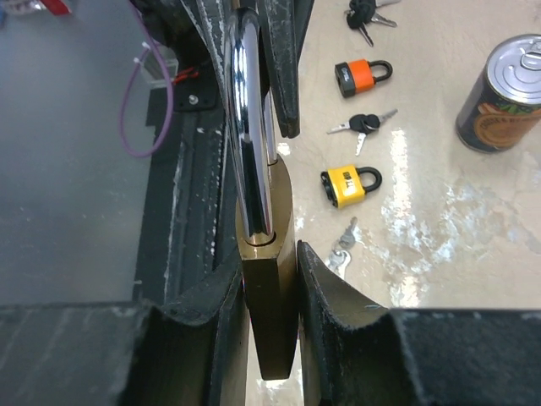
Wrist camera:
1. What's the distance to the counter at pixel (456, 236) from the camera position?
Maybe 14.7 inches.
2. What's the distance to the brass padlock at pixel (270, 329) from the camera position?
Maybe 4.2 inches.
3. What's the distance to the surface at (430, 134) from the camera position?
Maybe 16.2 inches.
4. What's the distance to the surface at (116, 165) from the camera position?
Maybe 19.8 inches.
5. What's the distance to the surface at (399, 232) from the camera position?
Maybe 15.4 inches.
6. What's the distance to the surface at (421, 292) from the camera position?
Maybe 14.5 inches.
